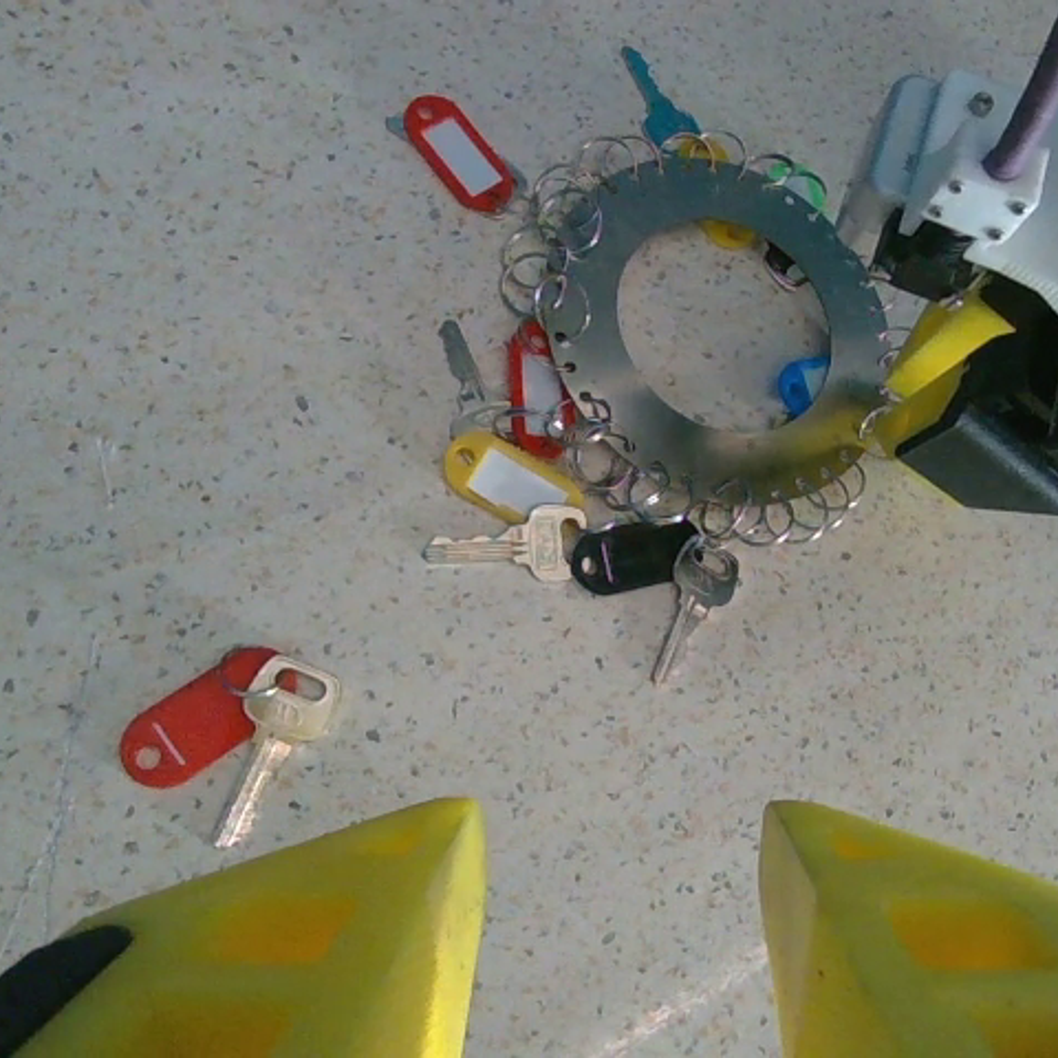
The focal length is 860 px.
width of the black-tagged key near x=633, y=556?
2.1 cm
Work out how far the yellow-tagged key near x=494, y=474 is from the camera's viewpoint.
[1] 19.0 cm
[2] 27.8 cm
[2]
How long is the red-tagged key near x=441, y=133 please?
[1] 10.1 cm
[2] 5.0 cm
[2]
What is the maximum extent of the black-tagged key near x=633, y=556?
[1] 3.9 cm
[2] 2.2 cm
[1]
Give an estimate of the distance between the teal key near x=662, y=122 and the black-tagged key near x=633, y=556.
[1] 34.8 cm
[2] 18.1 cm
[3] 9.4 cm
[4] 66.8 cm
[2]
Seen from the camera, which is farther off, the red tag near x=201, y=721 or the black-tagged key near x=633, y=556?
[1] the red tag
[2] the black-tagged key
[2]
